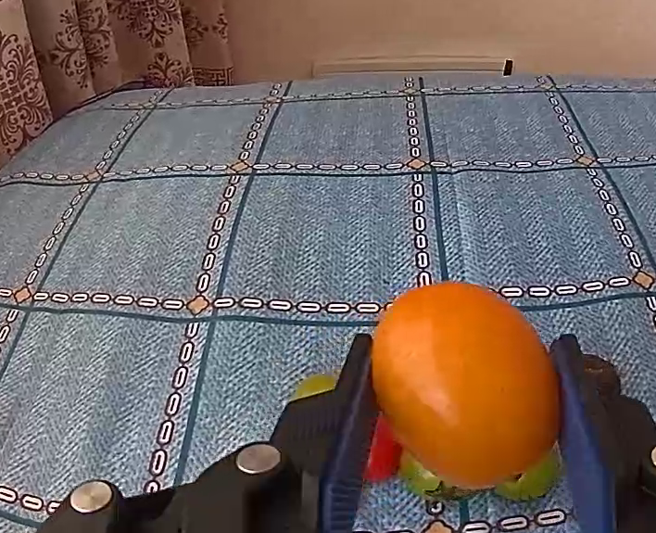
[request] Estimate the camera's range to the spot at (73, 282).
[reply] approximately 342 mm
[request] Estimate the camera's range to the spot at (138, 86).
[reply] approximately 648 mm
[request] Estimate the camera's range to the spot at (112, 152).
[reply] approximately 458 mm
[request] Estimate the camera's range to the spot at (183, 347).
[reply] approximately 302 mm
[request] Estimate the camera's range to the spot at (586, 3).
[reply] approximately 981 mm
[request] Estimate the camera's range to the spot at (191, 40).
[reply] approximately 1071 mm
